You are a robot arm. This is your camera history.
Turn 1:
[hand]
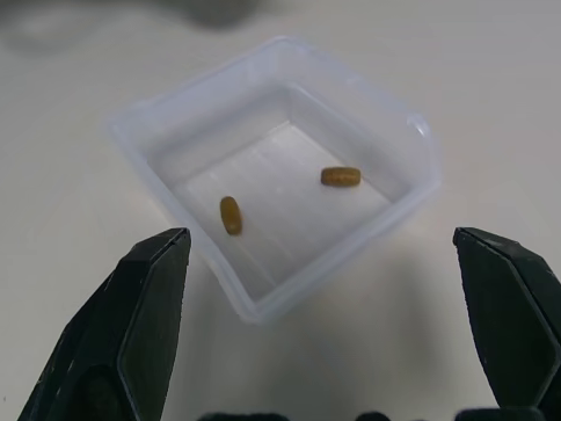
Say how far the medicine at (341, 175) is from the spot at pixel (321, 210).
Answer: approx 2.0 cm
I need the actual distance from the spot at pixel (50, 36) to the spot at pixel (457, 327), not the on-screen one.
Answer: 35.9 cm
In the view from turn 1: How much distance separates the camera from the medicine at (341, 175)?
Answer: Looks like 21.3 cm.
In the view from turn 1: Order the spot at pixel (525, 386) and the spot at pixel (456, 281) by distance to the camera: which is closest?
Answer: Looks like the spot at pixel (525, 386).
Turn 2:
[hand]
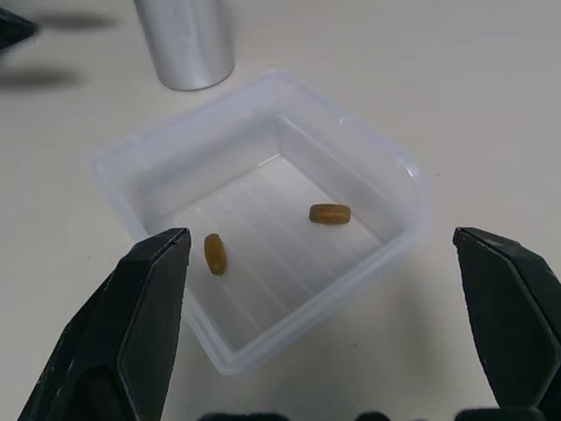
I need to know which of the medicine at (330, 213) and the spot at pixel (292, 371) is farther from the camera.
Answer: The medicine at (330, 213), it's more distant.
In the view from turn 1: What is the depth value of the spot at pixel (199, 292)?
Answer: It's 18.7 cm away.
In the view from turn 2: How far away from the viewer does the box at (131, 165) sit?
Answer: Around 20.5 cm.
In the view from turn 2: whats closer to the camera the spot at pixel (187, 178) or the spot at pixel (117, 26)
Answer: The spot at pixel (187, 178), by the look of it.
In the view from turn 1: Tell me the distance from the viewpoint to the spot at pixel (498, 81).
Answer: About 25.4 cm.
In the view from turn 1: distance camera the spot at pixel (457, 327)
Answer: It's about 16.3 cm away.
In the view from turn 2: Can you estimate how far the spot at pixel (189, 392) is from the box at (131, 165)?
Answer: ~10.1 cm
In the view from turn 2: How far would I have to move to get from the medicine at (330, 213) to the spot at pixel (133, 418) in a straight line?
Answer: Estimated: 14.0 cm.
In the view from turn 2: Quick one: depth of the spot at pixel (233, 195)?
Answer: It's 22.7 cm away.
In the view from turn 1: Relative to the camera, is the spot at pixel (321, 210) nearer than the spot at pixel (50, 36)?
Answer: yes
